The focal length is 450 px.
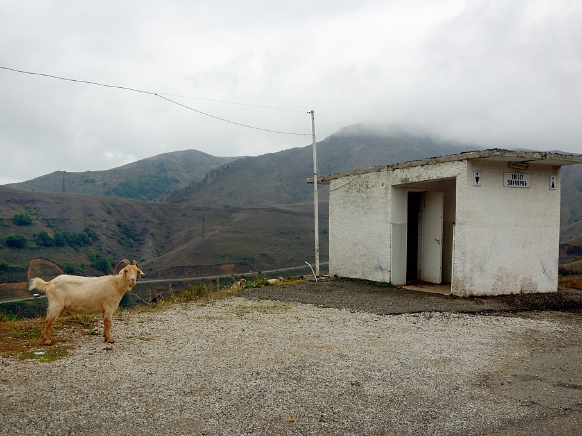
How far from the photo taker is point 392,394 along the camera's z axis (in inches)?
178

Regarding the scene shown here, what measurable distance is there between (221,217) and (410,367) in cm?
7032

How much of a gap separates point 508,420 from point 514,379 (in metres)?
1.20

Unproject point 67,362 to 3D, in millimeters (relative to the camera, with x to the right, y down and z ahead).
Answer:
(-2638, 1707, 5404)

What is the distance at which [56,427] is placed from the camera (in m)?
3.71

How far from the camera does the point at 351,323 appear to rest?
793 centimetres

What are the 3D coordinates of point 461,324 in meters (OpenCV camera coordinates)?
(2.98, 1.87, 7.79)

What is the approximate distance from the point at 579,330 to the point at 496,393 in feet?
12.9

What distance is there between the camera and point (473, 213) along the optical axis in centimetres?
1004

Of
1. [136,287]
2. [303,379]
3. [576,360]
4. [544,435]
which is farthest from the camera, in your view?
[136,287]

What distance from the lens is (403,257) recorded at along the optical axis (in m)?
12.4

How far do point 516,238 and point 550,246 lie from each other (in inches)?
44.3

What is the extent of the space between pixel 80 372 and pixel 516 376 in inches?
194

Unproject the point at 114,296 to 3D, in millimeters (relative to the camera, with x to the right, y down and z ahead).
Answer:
(-2462, 1099, 6380)

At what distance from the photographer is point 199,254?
2170 inches

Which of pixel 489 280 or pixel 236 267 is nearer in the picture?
pixel 489 280

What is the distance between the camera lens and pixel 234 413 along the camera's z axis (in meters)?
4.04

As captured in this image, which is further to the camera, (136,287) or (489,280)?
(136,287)

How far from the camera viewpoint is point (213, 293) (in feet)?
39.6

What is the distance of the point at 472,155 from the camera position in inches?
384

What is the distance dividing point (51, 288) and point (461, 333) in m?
6.09

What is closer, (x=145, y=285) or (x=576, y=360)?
(x=576, y=360)

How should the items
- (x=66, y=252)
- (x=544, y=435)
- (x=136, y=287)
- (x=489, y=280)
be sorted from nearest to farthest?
(x=544, y=435) < (x=489, y=280) < (x=136, y=287) < (x=66, y=252)
